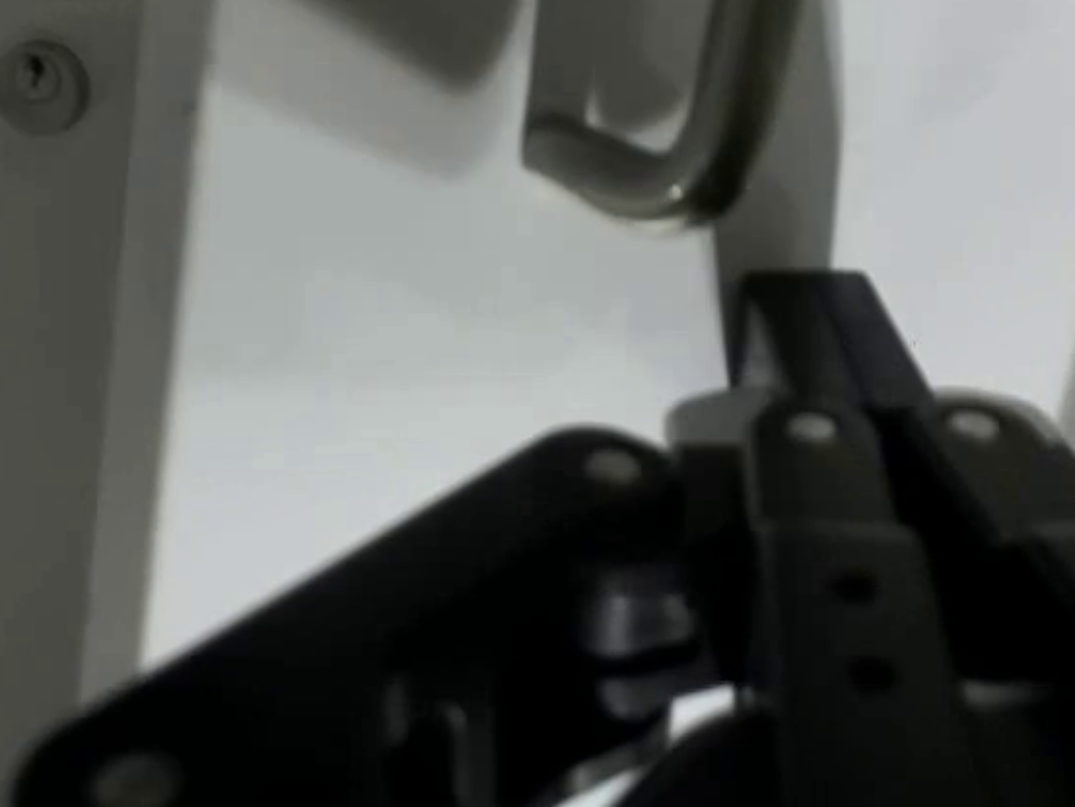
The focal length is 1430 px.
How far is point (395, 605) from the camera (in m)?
0.101
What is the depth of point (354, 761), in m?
0.089
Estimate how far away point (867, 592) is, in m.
0.097
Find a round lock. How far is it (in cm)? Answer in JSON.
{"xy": [39, 90], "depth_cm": 36.5}
